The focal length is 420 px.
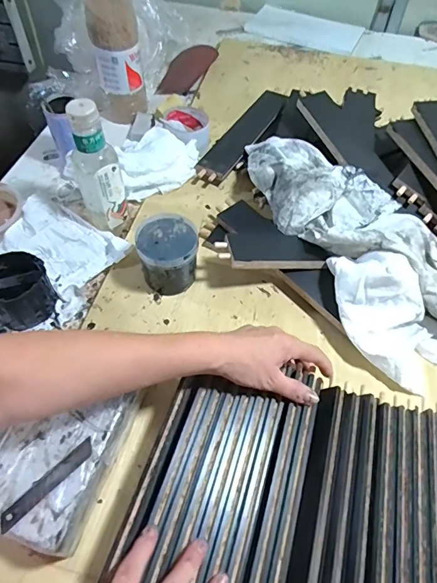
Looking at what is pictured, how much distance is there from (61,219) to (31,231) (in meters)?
0.052

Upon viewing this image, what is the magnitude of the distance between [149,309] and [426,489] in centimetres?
38.5

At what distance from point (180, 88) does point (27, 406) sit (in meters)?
0.832

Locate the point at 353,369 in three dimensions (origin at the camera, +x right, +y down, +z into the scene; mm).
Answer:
(176, 102, 544)

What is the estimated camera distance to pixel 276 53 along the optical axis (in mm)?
1038

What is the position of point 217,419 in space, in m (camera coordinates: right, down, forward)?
(-0.001, 0.137, 0.444)

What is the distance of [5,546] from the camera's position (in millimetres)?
408

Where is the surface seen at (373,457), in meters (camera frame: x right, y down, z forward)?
(0.159, 0.170, 0.426)

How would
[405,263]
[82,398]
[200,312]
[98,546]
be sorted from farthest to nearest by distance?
[200,312] > [405,263] > [98,546] > [82,398]

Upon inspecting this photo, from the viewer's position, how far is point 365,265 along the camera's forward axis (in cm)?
52.9

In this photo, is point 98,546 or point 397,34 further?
point 397,34

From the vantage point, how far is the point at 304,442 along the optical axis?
17.02 inches

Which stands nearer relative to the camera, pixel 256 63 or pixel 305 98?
pixel 305 98

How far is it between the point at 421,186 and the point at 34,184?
2.113ft

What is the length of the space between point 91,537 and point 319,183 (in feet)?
1.719

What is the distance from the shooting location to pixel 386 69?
100.5cm

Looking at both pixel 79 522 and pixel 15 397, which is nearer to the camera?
pixel 15 397

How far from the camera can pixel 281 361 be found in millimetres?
450

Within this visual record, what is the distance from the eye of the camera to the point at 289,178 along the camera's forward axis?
2.005 feet

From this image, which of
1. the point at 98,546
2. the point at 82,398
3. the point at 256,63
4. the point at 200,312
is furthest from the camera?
the point at 256,63

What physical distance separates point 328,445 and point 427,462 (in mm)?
100

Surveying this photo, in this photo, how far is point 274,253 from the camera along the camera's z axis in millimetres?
590

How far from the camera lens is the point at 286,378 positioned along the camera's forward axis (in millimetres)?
442
